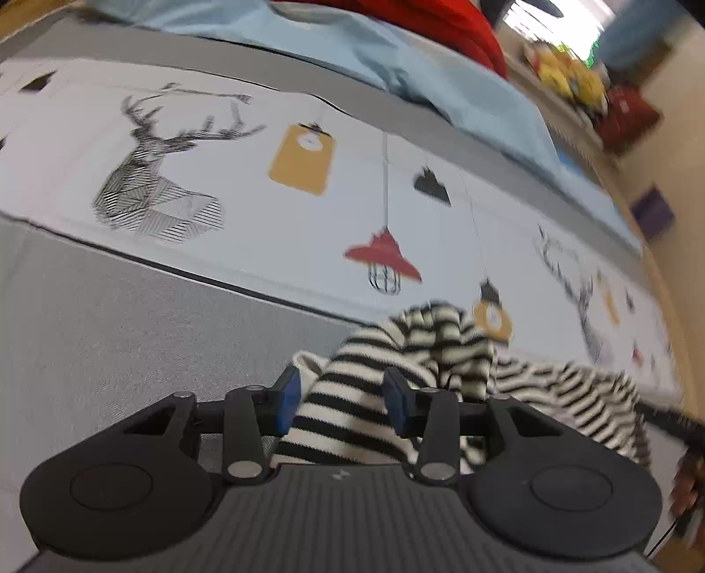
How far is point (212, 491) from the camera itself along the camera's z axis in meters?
0.05

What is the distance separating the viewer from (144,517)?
1.57 inches

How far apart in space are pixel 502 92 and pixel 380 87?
0.880ft

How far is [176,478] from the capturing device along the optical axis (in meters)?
0.05

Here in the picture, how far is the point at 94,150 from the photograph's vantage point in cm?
20.6

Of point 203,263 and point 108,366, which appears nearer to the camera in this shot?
point 108,366

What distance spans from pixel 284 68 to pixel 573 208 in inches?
27.16

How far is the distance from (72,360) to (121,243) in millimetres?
86

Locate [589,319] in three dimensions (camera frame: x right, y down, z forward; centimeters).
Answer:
(37.3, 3.6, 39.2)

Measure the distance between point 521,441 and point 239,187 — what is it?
25.7 cm

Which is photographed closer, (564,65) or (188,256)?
(188,256)

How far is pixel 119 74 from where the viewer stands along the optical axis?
0.27m

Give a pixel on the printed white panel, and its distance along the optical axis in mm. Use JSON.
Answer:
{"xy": [247, 220], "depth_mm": 236}

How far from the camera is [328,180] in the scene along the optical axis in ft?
0.97

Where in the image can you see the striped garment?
[352,400]

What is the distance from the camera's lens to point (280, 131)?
1.012 feet

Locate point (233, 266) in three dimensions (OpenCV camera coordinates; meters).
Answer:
(-0.075, -0.020, 0.212)

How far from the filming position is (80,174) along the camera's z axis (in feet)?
0.62
